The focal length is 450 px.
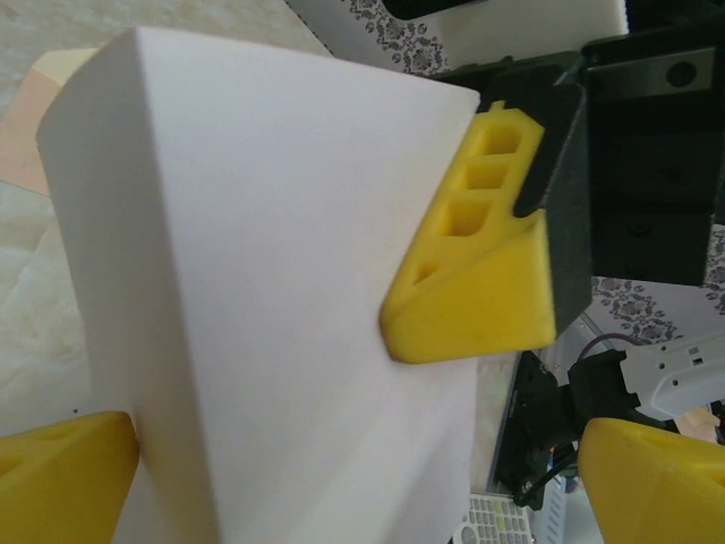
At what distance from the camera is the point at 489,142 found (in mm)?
106

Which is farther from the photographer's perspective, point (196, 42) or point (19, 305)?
point (19, 305)

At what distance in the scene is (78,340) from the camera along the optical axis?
0.295 m

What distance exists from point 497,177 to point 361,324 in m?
0.045

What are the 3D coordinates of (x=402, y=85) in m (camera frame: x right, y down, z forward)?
(0.010, -0.039, 0.090)

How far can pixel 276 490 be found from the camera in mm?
77

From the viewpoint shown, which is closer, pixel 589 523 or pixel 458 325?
pixel 458 325

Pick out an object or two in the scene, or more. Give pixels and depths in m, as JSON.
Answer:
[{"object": "letter", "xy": [261, 285], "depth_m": 0.071}]

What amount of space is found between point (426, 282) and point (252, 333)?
37mm

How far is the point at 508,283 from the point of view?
8.9 cm

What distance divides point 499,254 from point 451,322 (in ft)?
0.056

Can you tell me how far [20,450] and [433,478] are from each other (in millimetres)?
90

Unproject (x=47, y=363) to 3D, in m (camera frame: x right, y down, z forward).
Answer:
(-0.194, 0.055, 0.278)

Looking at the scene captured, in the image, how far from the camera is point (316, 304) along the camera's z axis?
3.13 inches

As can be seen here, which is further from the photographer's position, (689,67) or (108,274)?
(689,67)

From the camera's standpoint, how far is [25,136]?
33.1cm

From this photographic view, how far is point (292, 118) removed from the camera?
0.237 feet

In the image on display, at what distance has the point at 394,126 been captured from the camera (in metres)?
0.090
